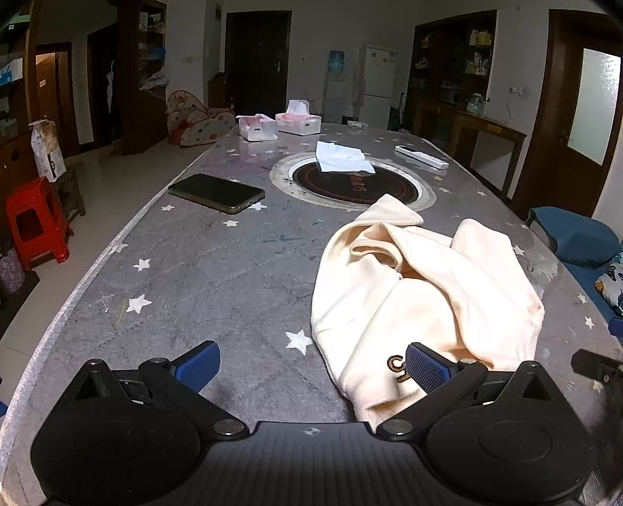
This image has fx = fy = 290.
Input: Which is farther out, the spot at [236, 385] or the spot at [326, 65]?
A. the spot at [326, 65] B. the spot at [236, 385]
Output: A.
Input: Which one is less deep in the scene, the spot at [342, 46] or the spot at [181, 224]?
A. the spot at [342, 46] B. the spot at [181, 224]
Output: B.
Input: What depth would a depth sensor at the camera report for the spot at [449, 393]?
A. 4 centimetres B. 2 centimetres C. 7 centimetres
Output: C.
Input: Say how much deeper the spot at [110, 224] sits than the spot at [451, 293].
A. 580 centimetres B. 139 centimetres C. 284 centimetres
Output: B.
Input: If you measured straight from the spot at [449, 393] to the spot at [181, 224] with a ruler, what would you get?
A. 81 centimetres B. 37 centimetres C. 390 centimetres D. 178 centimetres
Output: B.
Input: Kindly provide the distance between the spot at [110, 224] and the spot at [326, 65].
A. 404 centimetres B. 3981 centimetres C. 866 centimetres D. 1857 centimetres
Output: A.
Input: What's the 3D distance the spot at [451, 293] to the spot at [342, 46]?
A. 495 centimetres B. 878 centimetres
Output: A.
